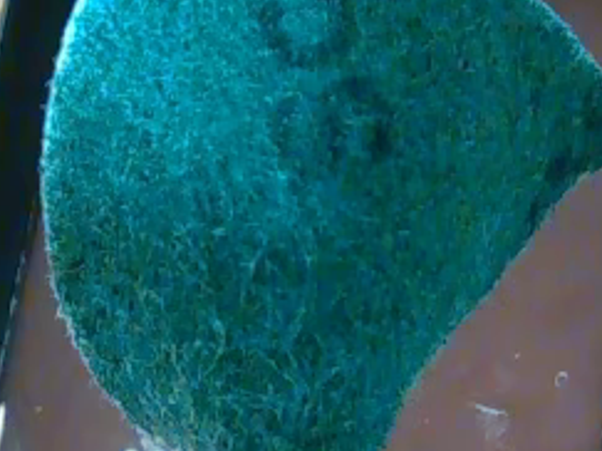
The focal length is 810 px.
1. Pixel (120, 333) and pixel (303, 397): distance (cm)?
about 1.8 cm
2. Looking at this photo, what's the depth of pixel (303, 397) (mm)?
about 72 mm
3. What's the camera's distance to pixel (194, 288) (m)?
about 0.074 m
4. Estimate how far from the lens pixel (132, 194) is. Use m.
about 0.075 m
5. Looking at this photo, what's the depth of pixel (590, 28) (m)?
about 0.218 m
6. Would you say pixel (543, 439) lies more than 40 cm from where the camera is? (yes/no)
no
